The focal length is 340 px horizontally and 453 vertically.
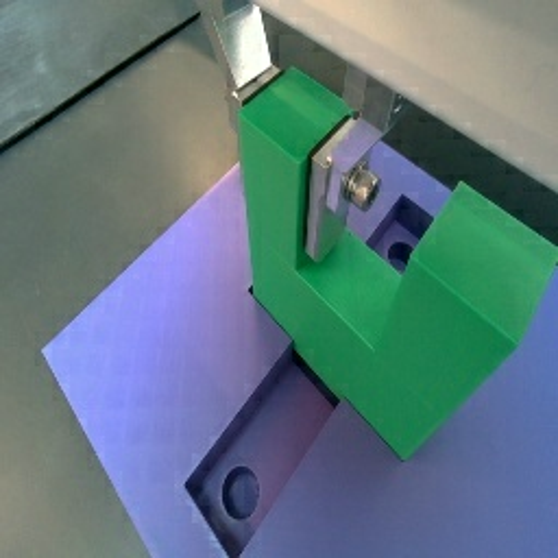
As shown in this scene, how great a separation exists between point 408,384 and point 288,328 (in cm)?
7.1

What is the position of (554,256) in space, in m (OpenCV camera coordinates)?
(0.078, -0.005, 0.093)

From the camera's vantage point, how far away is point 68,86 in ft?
1.18

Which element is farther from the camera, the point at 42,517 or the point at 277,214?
the point at 42,517

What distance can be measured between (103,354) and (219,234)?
8.4cm

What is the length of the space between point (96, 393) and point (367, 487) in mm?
137

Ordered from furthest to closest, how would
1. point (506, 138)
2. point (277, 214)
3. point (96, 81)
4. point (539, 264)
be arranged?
point (96, 81), point (277, 214), point (539, 264), point (506, 138)

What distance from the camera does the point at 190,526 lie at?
148mm

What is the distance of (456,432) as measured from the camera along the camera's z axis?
0.527ft

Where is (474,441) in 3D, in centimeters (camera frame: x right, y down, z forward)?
(9.5, 5.7, 15.8)

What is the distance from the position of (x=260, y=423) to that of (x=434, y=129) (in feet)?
0.79

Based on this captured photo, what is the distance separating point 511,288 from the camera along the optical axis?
0.09m

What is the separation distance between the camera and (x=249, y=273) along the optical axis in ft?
0.66

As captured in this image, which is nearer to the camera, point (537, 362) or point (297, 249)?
point (297, 249)

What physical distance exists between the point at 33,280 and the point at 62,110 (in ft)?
0.55

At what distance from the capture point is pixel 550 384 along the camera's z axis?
16.8cm

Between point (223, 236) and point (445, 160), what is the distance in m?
0.20

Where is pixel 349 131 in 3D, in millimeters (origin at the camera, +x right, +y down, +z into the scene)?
(25, -36, 111)

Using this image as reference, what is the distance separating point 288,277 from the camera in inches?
6.07

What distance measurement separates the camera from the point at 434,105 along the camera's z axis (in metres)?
0.07

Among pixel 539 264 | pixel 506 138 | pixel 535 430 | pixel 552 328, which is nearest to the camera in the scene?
pixel 506 138

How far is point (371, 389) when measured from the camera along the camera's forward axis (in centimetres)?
14.7

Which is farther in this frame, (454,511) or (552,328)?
(552,328)
